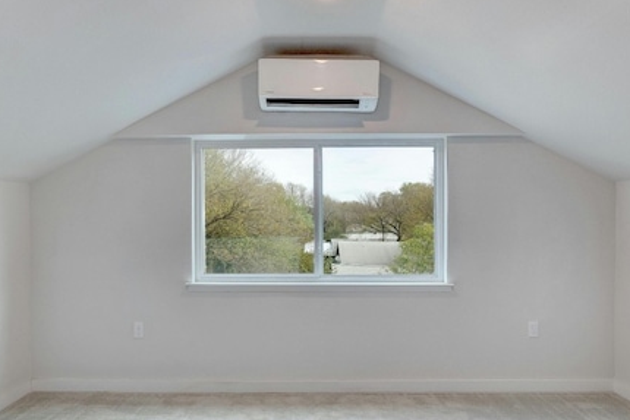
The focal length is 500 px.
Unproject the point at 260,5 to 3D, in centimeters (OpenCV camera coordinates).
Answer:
(-27, -99, 247)

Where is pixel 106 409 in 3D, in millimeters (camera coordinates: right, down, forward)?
(-1304, 1246, 3045)

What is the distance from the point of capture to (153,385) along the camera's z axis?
11.1ft

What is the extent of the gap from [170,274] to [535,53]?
259cm

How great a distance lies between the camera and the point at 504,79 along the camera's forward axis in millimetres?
2726

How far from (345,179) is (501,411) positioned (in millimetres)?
1832

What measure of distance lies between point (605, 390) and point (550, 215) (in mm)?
1243

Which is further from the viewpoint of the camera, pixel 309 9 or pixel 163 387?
pixel 163 387

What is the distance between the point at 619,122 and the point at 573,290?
1.33 meters

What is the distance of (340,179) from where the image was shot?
3.63 meters

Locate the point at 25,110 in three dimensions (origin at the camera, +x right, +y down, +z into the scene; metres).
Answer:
(-1.43, -0.49, 2.47)

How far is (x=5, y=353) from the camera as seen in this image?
313 cm

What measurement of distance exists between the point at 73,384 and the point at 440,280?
8.74ft

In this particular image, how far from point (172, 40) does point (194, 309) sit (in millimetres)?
1822

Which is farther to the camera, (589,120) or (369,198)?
(369,198)

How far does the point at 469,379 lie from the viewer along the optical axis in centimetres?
339

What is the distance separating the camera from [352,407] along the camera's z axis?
3073mm

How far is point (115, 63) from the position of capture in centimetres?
245

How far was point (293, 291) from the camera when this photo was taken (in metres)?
3.46

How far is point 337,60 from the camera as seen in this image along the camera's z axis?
2964mm

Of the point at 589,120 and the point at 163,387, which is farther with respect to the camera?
the point at 163,387
